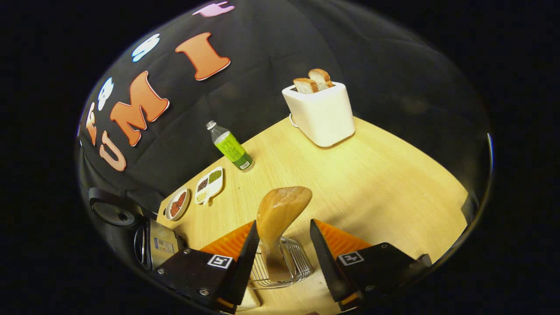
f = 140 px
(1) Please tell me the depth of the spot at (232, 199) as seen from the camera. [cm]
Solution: 37.2 centimetres
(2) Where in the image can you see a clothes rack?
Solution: Not visible
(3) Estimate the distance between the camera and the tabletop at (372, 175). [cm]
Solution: 23.1 centimetres
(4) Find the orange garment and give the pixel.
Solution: Orange garment not found
